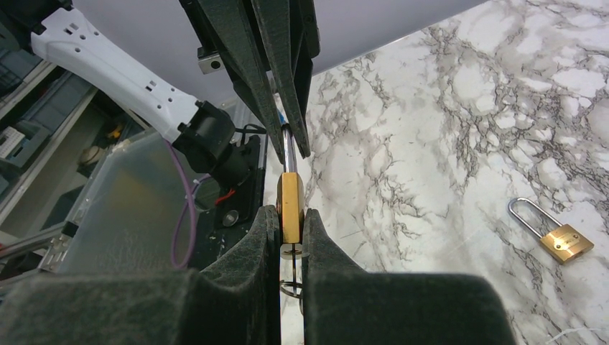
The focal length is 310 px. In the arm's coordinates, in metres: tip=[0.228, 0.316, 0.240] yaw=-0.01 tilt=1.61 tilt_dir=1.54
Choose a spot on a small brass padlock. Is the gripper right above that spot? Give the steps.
Small brass padlock: at (291, 202)
Where the gripper would land: (295, 213)
Offset right in the image ≈ 0.007 m
Offset up in the image ≈ -0.008 m, ignoring height (the point only appears above the landing spot because of the viewpoint)
Image right, in the arm's axes = (cos(yaw), sin(yaw)) = (cos(-0.01), sin(-0.01)) = (1.000, -0.010)
Image up, in the arm's axes = (-sin(yaw), cos(yaw)) = (0.010, 1.000)
Move = offset right × image right + offset up × image up = 0.007 × (1.000, -0.010) + (-0.008) × (0.010, 1.000) = (0.007, -0.008) m
Goal = tip + move = (0.228, 0.316) + (0.007, -0.008) = (0.235, 0.308) m
Length of the move = √(0.007² + (-0.008)²) = 0.011 m
Lined up (within 0.02 m)? 0.011 < 0.02, so yes
